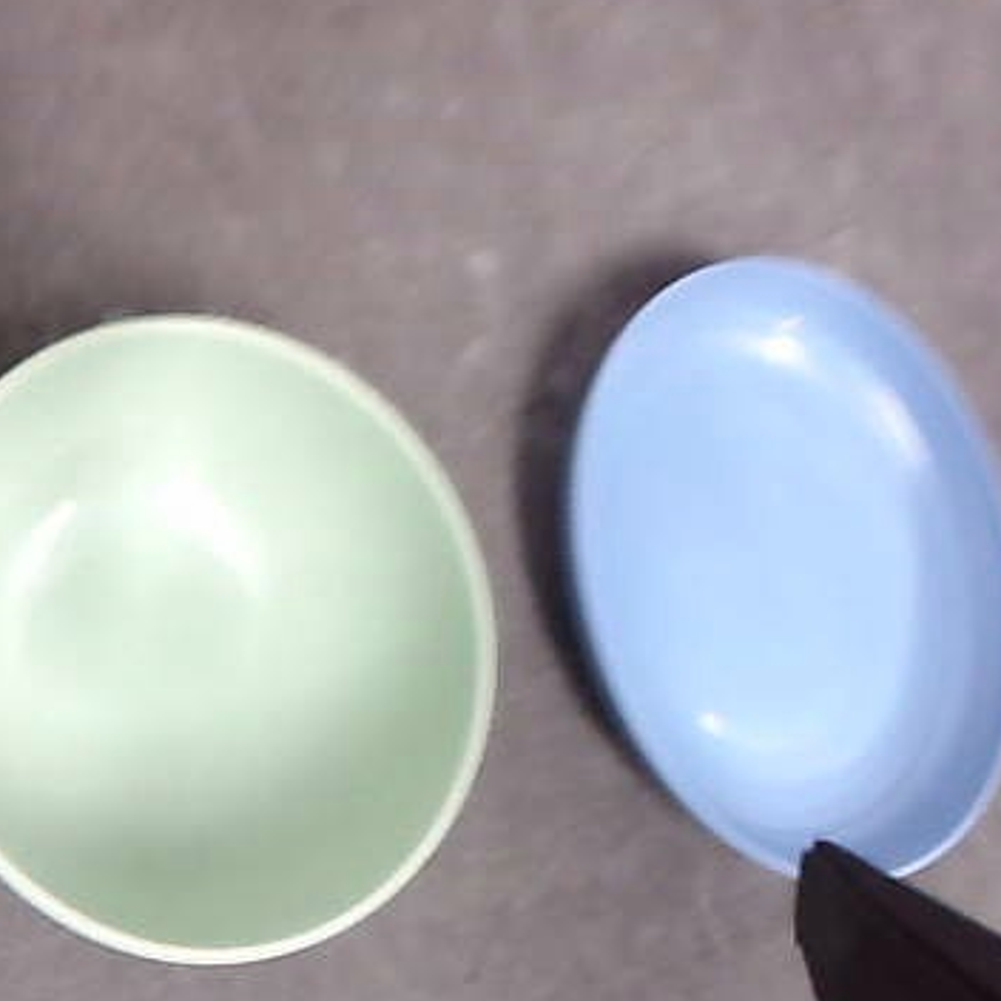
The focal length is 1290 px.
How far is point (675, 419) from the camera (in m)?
0.414
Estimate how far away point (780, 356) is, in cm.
43.8
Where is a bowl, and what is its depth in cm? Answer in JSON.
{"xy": [194, 638], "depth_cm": 31.9}
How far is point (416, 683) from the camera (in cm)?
31.3
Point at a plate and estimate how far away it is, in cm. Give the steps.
Position in the image: (797, 561)
Edge pixels: (797, 263), (797, 863)
Span in the image = 863 − 263 = 600 px
True span ≈ 19.2 cm
Depth = focal length × true span ÷ span in the image = 1290 × 19.2 ÷ 600 = 41.3 cm
